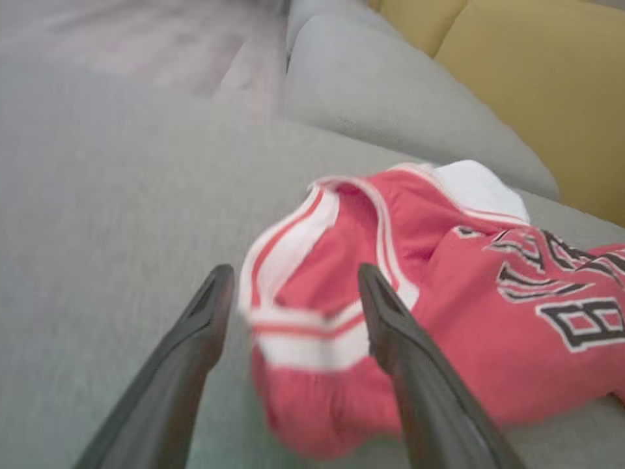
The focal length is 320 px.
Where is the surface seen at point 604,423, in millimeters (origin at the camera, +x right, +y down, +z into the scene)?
(181, 117, 192)

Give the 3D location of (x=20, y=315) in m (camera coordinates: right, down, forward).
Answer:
(-0.116, 0.032, 0.115)

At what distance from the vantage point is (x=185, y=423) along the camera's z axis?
0.064 meters

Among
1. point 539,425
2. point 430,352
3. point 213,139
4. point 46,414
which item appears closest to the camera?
point 430,352

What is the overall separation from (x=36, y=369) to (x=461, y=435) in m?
0.138

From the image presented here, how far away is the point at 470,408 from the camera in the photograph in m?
0.061

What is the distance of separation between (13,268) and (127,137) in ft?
0.418

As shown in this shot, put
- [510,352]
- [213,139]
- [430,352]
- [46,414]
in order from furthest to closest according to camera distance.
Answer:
[213,139], [510,352], [46,414], [430,352]

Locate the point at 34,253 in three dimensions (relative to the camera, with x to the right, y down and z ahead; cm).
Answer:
(-12.7, 0.9, 13.5)

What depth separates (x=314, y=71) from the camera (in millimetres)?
663

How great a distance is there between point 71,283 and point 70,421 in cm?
5.9

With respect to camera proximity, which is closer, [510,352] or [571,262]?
[510,352]

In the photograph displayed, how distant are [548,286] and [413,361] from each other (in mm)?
160

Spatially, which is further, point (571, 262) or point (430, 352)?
point (571, 262)

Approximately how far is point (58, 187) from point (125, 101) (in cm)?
13.0

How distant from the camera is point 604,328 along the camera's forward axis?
0.535 feet

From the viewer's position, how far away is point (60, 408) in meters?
0.101

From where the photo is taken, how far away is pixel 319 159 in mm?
304

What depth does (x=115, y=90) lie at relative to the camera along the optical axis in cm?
26.9

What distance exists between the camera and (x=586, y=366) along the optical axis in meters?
0.152

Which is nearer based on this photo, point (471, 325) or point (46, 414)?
point (46, 414)

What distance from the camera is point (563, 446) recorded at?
0.169m

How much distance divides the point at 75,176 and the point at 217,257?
97 mm
